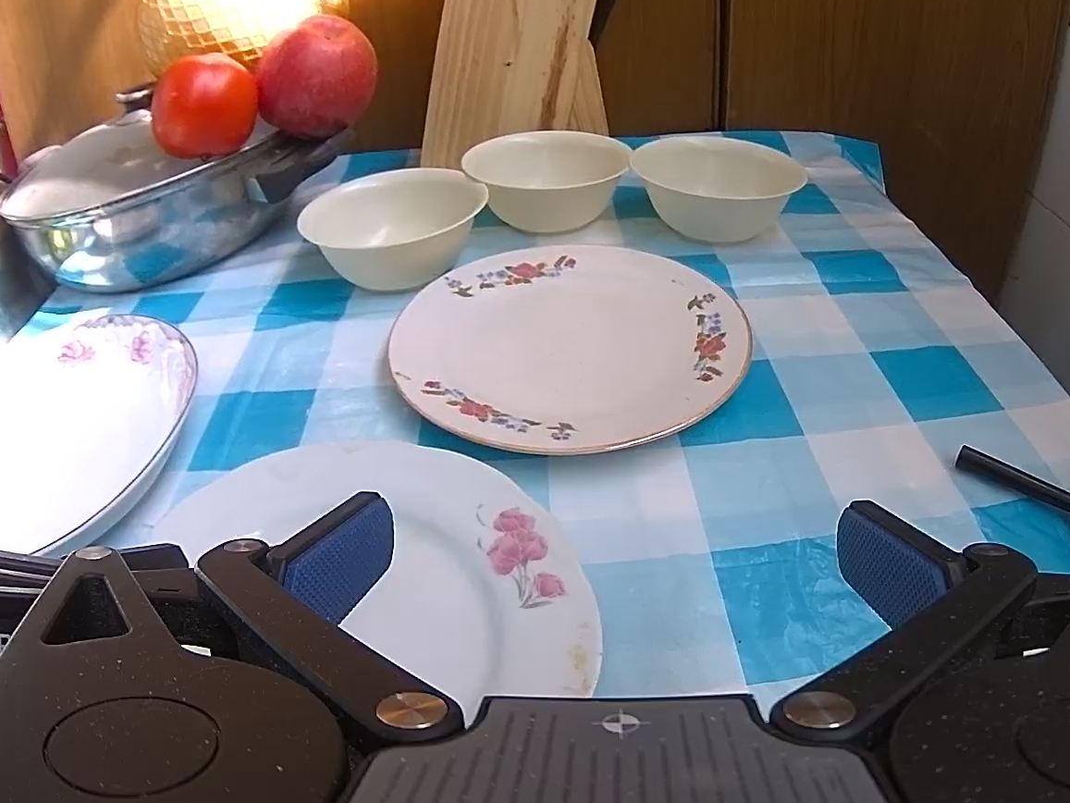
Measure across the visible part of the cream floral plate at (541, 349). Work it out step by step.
True size ≈ 17.0 cm
Edges: (388, 350), (750, 350)
Apparent size = 750 - 388 = 362 px
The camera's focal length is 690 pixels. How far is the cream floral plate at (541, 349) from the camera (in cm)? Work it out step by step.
Distance = focal length · true size / apparent size = 690 · 17.0 / 362 = 32.4 cm
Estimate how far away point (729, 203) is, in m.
0.40
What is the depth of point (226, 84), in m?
0.34
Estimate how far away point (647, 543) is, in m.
0.25
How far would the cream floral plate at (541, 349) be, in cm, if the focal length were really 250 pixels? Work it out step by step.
Distance = focal length · true size / apparent size = 250 · 17.0 / 362 = 11.7 cm
